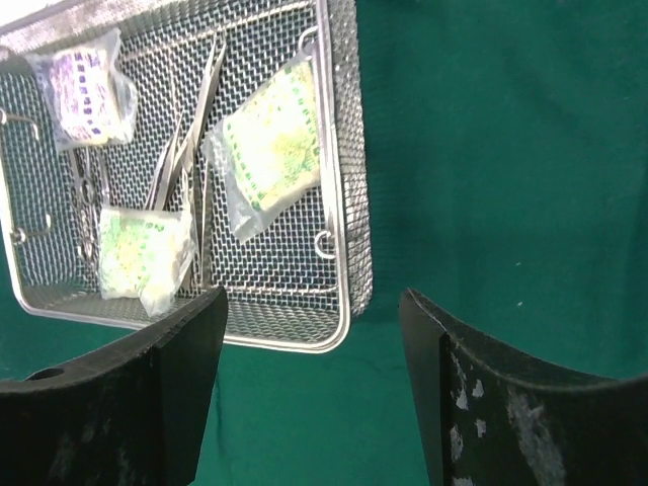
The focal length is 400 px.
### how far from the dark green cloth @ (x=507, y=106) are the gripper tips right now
173 millimetres

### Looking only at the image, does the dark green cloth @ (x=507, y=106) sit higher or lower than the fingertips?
higher

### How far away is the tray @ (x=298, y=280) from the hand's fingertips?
163 millimetres

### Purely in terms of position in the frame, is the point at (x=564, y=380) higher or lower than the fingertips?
lower

